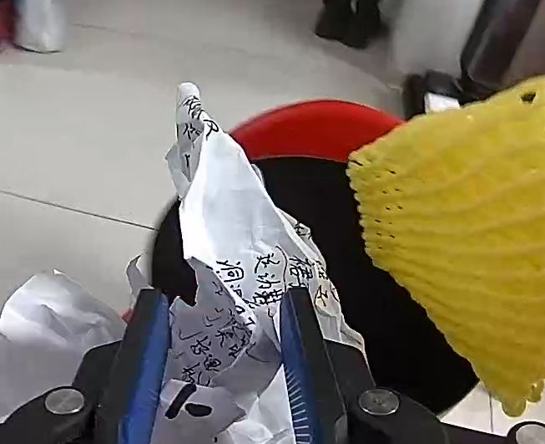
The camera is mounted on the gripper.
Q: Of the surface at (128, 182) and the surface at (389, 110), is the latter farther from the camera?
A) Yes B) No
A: A
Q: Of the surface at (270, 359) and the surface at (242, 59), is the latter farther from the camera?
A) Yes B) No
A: A
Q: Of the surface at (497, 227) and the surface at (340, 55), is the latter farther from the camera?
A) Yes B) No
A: A
